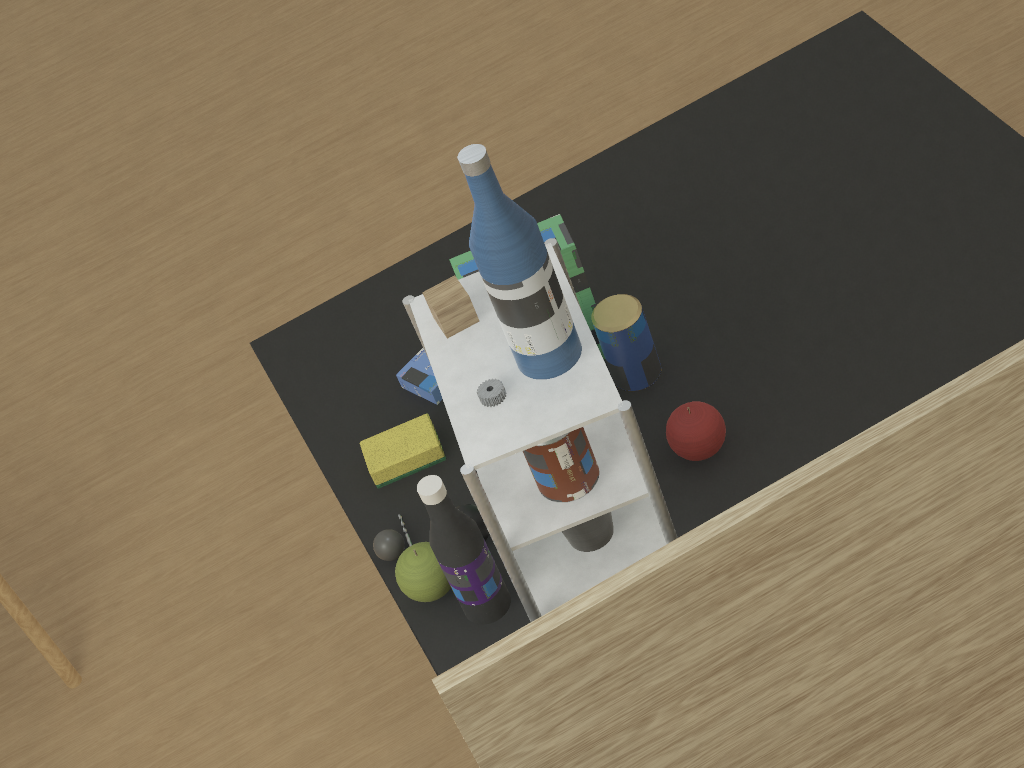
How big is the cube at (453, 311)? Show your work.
Physical size ≈ 5.9 cm
Opposite edges: (439, 284), (463, 329)
Apparent size = sqrt((463 - 439)^2 + (329 - 284)^2) = 51 px
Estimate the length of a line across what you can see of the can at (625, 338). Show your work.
Physical size ≈ 13.2 cm
Opposite edges: (611, 296), (642, 389)
Apparent size = sqrt((642 - 611)^2 + (389 - 296)^2) = 98 px
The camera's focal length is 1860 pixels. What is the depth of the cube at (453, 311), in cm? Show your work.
Distance from the camera = focal length * physical size / apparent size = 1860 * 5.9 / 51 = 215.2 cm
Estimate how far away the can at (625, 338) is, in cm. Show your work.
Distance from the camera = focal length * physical size / apparent size = 1860 * 13.2 / 98 = 250.5 cm
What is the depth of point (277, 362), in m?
2.669
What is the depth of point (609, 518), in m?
2.246
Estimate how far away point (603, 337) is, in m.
2.367
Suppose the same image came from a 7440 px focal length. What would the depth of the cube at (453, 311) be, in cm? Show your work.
Distance from the camera = focal length * physical size / apparent size = 7440 * 5.9 / 51 = 860.7 cm
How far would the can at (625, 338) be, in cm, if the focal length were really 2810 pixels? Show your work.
Distance from the camera = focal length * physical size / apparent size = 2810 * 13.2 / 98 = 378.5 cm
